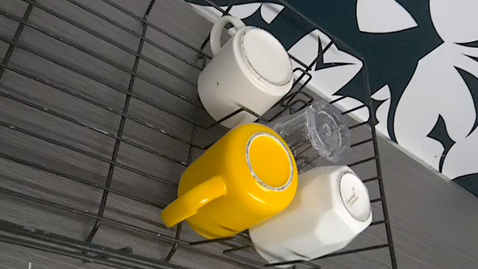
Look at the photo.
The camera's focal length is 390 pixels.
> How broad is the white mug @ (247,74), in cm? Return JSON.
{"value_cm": 9.3}
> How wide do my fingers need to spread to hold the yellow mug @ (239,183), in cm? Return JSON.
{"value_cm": 7.4}
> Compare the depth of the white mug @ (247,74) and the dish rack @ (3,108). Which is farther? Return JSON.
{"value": "white mug"}
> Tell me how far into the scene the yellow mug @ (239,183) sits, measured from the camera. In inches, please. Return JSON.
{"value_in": 12.1}
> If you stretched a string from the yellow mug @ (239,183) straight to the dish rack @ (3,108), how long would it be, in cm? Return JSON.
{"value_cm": 21.5}
